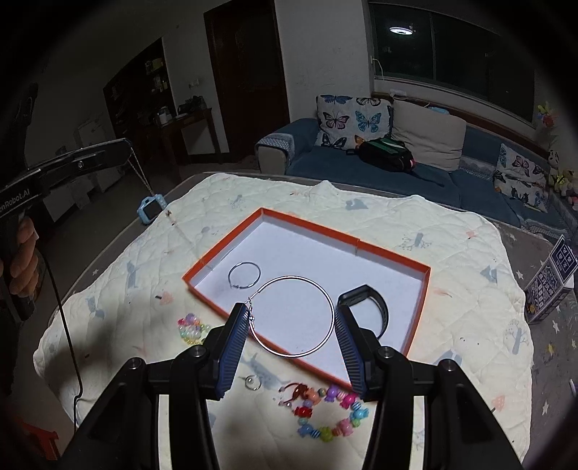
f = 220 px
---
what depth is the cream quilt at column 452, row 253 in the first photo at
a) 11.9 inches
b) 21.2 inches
a) 11.9 inches
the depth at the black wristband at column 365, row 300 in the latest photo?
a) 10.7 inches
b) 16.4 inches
a) 10.7 inches
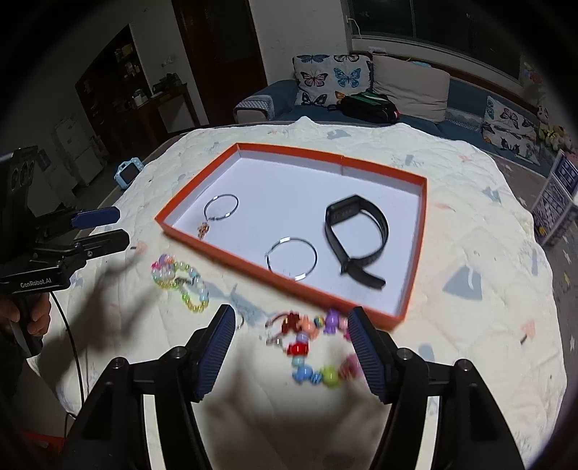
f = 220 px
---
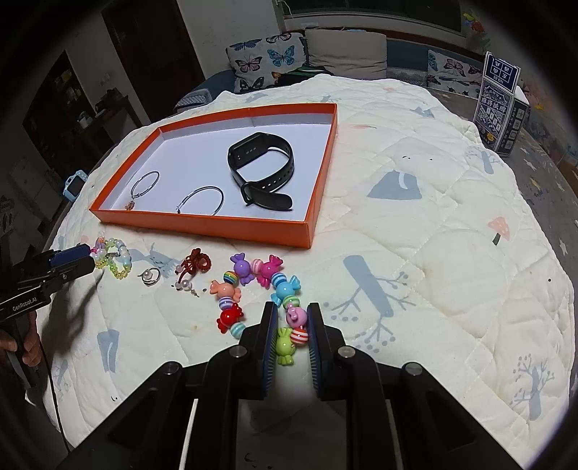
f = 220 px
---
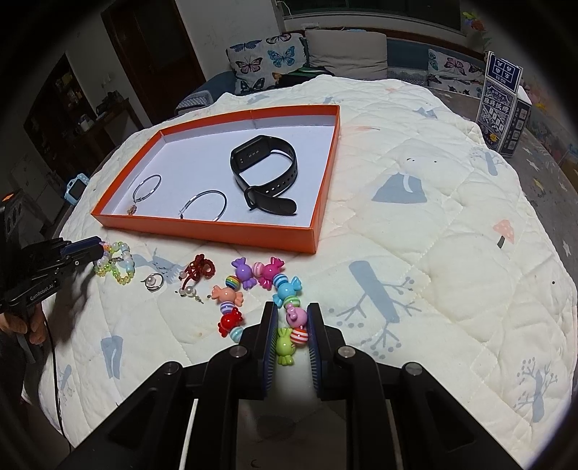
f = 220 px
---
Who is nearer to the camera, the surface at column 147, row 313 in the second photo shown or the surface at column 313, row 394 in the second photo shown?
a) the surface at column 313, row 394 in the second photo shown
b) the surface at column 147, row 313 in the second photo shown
a) the surface at column 313, row 394 in the second photo shown
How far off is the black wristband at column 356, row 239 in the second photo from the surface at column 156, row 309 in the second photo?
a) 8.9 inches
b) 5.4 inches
a) 8.9 inches
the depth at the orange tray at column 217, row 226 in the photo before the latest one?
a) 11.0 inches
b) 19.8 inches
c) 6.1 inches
c) 6.1 inches
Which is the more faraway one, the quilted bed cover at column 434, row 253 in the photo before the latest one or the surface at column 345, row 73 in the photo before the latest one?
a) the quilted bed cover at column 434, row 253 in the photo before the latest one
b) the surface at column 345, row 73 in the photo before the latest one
b) the surface at column 345, row 73 in the photo before the latest one
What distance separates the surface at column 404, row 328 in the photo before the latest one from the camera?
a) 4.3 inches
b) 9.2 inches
a) 4.3 inches
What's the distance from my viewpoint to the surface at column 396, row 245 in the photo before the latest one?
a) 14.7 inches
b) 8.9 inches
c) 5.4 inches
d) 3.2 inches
c) 5.4 inches
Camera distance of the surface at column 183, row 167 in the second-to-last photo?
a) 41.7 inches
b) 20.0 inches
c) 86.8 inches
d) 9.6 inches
d) 9.6 inches
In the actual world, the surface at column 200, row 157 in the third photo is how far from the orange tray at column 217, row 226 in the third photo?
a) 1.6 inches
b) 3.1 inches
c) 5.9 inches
c) 5.9 inches
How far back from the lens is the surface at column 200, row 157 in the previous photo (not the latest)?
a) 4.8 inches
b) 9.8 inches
b) 9.8 inches
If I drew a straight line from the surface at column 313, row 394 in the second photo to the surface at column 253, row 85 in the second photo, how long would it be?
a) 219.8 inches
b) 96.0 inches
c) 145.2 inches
b) 96.0 inches
